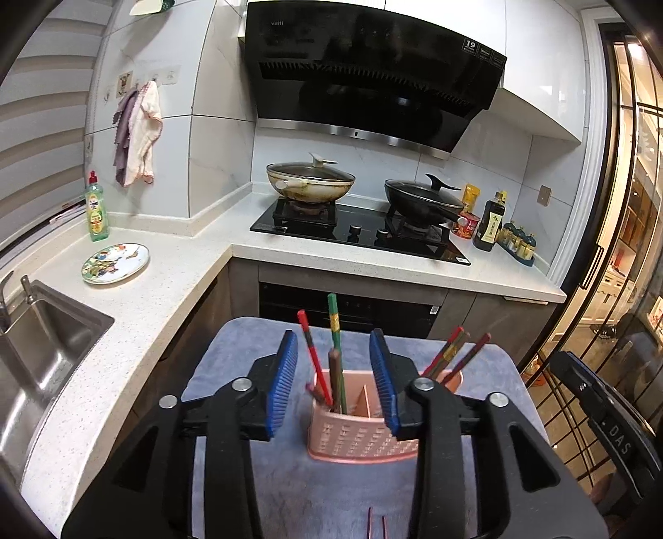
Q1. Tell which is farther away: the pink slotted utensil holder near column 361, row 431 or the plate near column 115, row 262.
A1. That would be the plate.

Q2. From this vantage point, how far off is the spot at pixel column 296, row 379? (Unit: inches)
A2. Approximately 16.2 inches.

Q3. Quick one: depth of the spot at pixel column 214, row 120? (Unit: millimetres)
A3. The spot at pixel column 214, row 120 sits about 639 millimetres away.

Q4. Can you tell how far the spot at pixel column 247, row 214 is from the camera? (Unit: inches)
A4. Maybe 35.2 inches.

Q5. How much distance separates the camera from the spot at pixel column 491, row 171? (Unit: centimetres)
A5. Roughly 108.3 centimetres from the viewpoint.

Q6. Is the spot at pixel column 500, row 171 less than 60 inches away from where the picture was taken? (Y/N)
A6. Y

